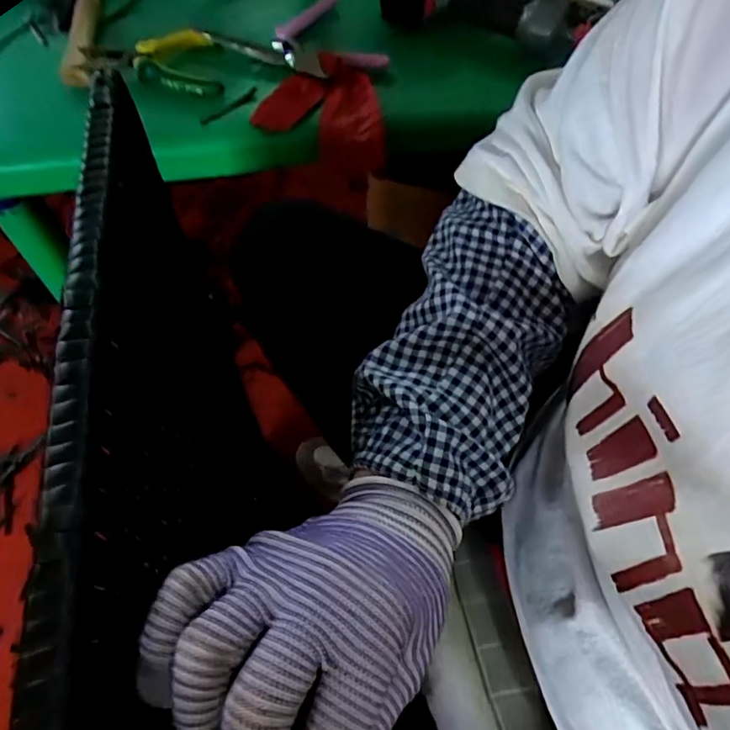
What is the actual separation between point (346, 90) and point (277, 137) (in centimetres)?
8.8

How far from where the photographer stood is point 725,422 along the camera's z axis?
186 millimetres

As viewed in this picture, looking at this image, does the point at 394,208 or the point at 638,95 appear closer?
the point at 638,95

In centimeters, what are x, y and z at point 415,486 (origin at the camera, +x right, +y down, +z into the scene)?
(2.4, 5.7, 25.9)

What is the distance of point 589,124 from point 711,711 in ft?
0.766

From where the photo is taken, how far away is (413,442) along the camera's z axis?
0.871 feet

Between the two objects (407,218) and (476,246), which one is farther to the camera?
(407,218)

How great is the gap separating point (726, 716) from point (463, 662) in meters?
0.301

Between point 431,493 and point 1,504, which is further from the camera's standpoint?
point 1,504

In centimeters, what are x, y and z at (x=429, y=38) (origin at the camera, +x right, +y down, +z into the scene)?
(7.3, -37.2, 62.3)

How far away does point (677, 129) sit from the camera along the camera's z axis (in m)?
0.224

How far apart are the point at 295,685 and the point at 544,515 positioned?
8.23 inches

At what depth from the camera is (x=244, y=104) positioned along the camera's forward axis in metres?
0.540

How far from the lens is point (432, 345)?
294mm

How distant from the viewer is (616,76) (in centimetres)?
23.4

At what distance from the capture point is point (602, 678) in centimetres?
29.5

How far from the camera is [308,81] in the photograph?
1.768 ft

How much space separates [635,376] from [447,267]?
12.7cm

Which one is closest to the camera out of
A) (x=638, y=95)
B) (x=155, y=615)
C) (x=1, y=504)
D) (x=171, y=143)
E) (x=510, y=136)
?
(x=155, y=615)

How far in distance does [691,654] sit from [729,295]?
0.129 m

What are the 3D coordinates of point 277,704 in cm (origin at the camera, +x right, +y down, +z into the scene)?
(-2.9, 11.2, 18.1)

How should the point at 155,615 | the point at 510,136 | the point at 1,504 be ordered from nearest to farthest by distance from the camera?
the point at 155,615
the point at 510,136
the point at 1,504

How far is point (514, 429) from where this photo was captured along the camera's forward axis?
0.298 m
